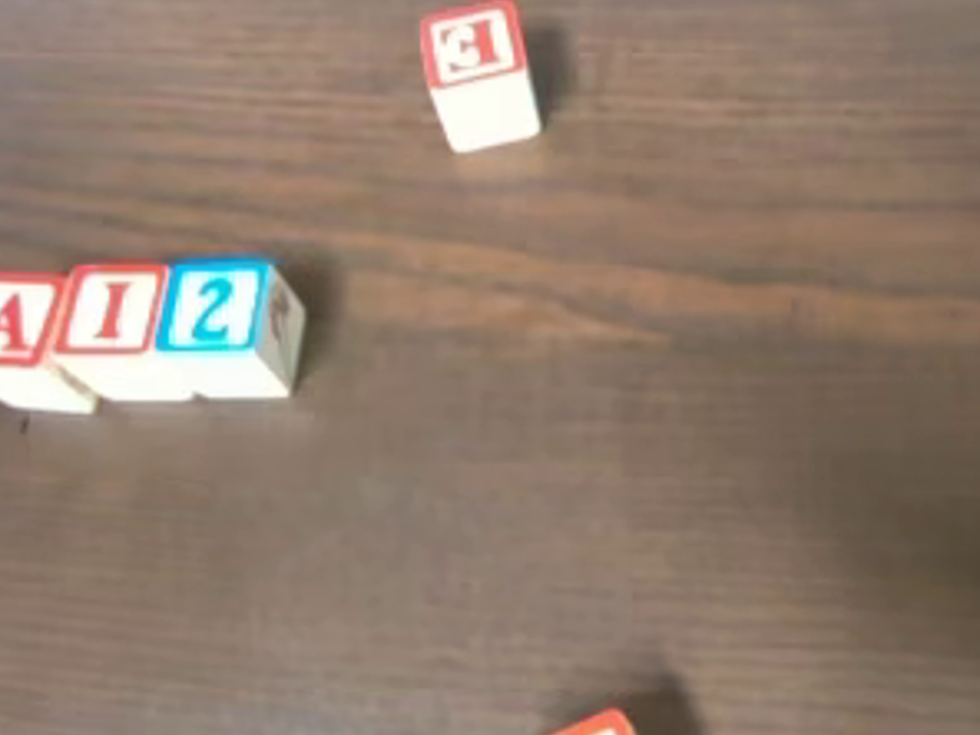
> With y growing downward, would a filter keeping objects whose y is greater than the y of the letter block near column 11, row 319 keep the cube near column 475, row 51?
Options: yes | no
no
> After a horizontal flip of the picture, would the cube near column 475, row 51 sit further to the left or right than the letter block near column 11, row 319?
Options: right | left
left
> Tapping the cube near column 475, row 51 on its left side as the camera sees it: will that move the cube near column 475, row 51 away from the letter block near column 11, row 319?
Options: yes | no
yes
